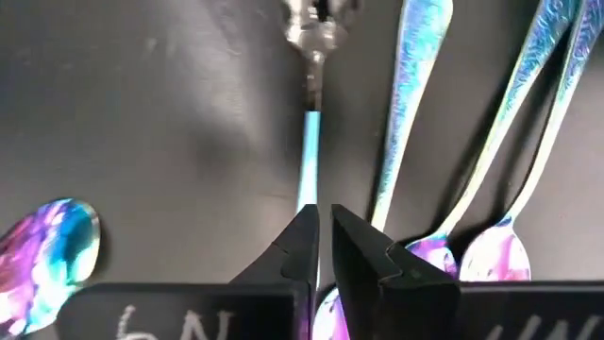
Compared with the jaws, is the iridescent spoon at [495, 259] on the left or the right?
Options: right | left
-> right
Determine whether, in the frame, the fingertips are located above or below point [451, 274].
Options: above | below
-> above
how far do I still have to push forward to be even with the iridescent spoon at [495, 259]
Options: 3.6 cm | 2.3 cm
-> 3.6 cm
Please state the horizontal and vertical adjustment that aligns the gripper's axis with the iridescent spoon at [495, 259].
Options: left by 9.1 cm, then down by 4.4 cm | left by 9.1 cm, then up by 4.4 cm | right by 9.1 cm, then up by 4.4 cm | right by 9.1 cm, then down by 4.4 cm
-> right by 9.1 cm, then down by 4.4 cm
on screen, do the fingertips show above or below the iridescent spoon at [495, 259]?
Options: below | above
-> above
